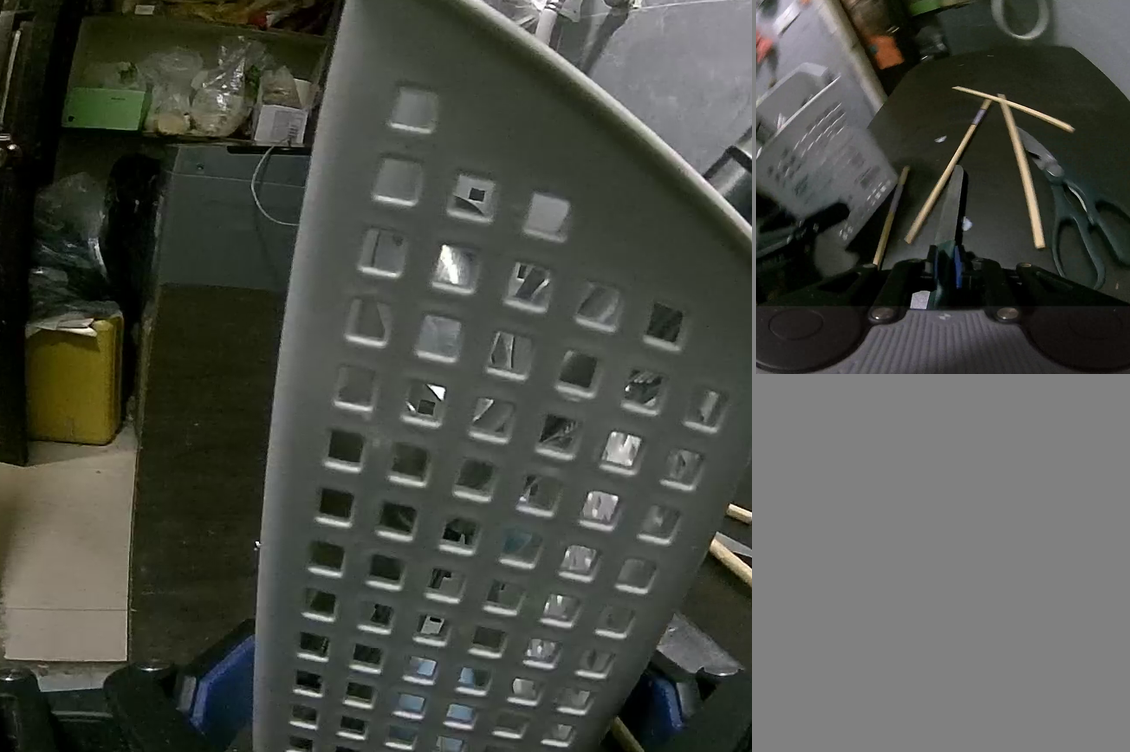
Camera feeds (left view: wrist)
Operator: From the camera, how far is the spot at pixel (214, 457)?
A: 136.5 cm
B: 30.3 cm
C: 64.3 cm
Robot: B
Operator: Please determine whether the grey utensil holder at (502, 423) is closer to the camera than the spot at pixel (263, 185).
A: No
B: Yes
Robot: B
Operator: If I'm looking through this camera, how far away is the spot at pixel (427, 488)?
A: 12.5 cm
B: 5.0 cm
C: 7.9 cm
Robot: C
